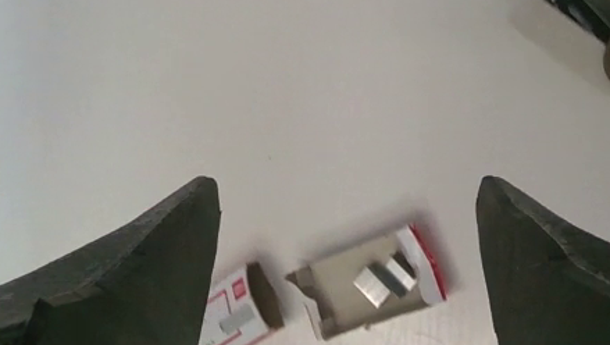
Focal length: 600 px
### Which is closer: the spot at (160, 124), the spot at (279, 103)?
the spot at (279, 103)

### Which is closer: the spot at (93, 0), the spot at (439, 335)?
the spot at (439, 335)

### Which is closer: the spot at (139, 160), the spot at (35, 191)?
the spot at (139, 160)

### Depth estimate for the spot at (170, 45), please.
~37cm

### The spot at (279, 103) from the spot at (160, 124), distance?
~10cm

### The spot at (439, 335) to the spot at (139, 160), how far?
~22cm

